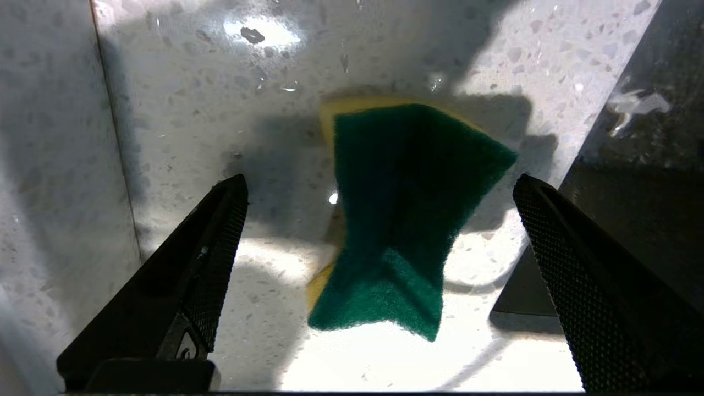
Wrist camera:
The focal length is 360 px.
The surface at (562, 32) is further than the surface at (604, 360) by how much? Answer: Depth difference is 29 mm.
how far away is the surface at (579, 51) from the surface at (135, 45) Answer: Roughly 123 mm.
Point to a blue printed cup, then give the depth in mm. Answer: No blue printed cup in view, so I can't say.
